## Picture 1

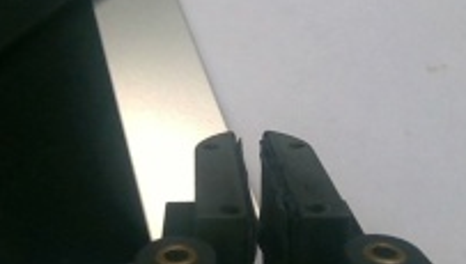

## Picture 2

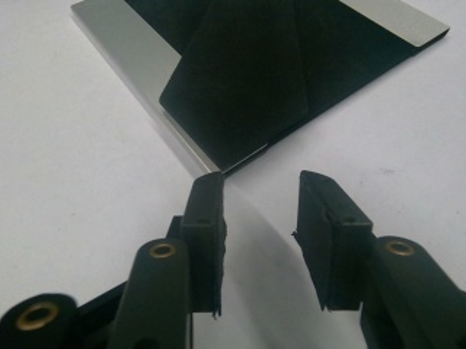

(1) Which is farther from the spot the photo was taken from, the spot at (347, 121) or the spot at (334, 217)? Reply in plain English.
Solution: The spot at (347, 121) is farther.
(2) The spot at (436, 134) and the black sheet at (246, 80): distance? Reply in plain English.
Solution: That's roughly 9.0 cm.
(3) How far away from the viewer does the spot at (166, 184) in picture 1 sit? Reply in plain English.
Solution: Close to 13.2 cm.
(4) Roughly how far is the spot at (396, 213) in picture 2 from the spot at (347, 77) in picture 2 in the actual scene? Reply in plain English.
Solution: Just about 7.3 cm.
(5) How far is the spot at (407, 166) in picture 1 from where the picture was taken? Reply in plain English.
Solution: I'd say 14.9 cm.
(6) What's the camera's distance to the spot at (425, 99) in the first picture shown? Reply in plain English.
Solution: It's 16.6 cm away.
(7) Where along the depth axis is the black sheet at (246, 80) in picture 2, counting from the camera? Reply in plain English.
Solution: It's 15.5 cm away.
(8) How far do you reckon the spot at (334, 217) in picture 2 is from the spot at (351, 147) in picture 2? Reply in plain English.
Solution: ~7.6 cm
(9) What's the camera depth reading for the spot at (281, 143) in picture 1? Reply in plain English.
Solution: I'd say 9.3 cm.
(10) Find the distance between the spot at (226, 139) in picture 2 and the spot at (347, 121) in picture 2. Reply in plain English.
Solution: About 5.7 cm.
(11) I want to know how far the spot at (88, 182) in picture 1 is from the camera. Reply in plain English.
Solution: The spot at (88, 182) in picture 1 sits about 13.0 cm away.
